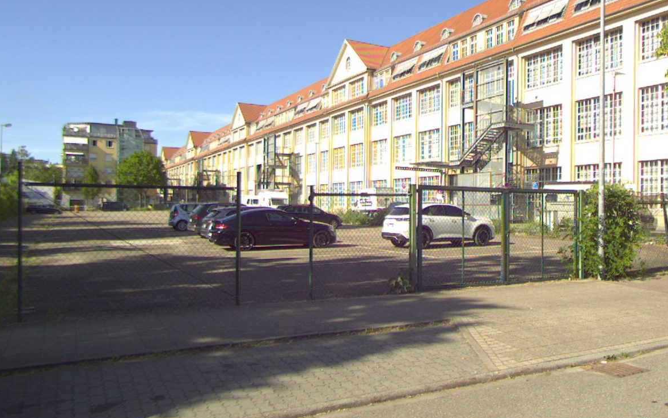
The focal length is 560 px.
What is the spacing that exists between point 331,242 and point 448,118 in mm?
42396

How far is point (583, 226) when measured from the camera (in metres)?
10.9

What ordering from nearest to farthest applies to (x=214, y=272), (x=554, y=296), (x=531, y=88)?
(x=554, y=296), (x=214, y=272), (x=531, y=88)

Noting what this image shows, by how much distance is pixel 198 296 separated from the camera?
9963 millimetres

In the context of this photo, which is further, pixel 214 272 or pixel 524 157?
pixel 524 157

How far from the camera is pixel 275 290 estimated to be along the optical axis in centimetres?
1027

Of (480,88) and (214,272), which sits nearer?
(214,272)

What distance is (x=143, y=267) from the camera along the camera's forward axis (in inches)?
570

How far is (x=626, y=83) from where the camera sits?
39.8m

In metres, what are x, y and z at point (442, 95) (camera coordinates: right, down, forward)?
(12.18, -12.21, 61.48)

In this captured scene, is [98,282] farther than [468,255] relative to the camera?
No

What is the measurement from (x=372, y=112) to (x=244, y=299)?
69872 mm

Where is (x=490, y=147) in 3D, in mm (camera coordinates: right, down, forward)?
(13686, -5137, 47663)

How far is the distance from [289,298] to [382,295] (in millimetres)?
1695

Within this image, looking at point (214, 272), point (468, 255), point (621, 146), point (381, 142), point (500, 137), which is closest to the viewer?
point (214, 272)

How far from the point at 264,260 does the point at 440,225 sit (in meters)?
7.60

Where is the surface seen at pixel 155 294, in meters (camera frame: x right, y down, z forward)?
(-3.07, 1.42, 10.11)

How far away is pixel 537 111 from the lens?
161ft

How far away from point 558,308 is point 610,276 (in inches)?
153

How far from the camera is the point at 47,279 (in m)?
12.6

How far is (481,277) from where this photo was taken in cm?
1121

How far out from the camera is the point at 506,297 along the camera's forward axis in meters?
8.54

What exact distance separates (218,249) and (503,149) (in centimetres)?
3280
